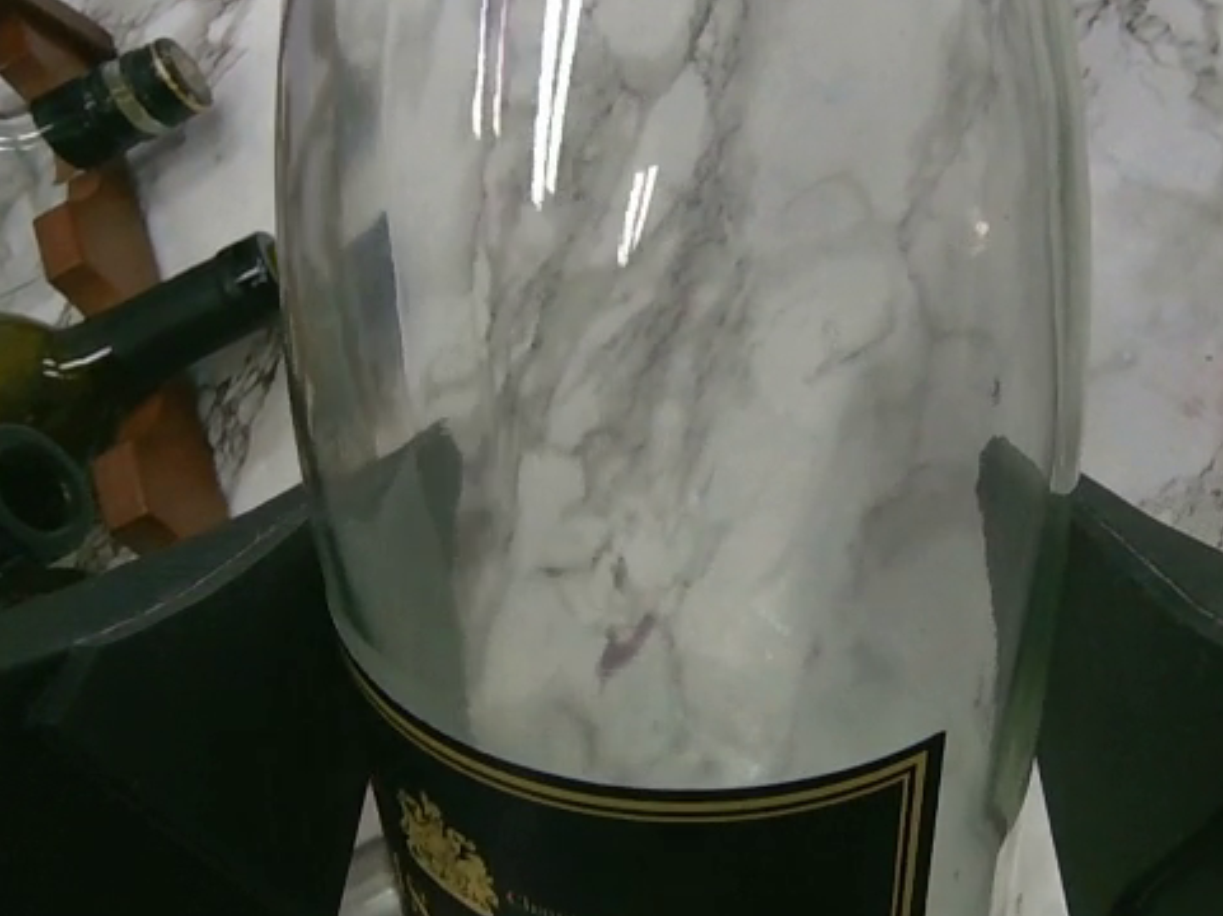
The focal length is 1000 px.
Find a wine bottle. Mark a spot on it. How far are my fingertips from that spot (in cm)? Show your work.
Where the fingertips would meet: pixel (707, 461), depth ≈ 14.9 cm
Wine bottle: pixel (13, 507), depth ≈ 19.0 cm
Ahead = object depth - fingertip depth = 19.0 - 14.9 = 4.1 cm
Right of the fingertips ≈ -13.6 cm
Down from the fingertips ≈ 1.4 cm
Distance = sqrt(ahead^2 + right^2 + down^2) = sqrt(4.1^2 + (-13.6)^2 + 1.4^2) = 14.3 cm
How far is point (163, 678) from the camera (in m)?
0.08
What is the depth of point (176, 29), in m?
0.41
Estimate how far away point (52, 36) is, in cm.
38.6
